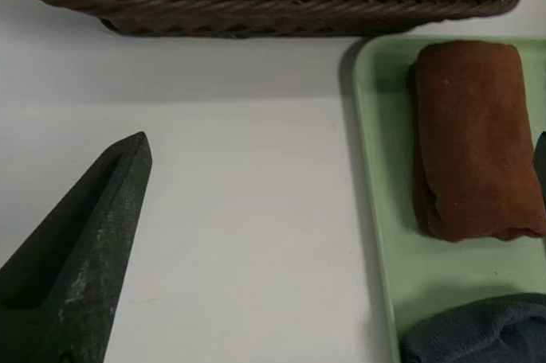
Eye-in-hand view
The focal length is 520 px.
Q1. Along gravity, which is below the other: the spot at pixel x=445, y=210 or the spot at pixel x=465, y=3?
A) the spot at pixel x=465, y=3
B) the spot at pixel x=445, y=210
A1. B) the spot at pixel x=445, y=210

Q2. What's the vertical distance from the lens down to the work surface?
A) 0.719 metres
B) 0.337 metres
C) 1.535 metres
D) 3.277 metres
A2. B) 0.337 metres

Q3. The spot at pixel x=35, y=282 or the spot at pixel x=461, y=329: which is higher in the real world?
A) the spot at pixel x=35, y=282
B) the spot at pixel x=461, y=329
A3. A) the spot at pixel x=35, y=282

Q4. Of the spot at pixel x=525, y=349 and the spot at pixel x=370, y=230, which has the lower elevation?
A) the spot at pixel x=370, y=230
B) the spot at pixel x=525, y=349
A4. A) the spot at pixel x=370, y=230

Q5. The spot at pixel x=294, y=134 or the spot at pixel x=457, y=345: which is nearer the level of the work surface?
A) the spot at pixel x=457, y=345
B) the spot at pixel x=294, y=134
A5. B) the spot at pixel x=294, y=134

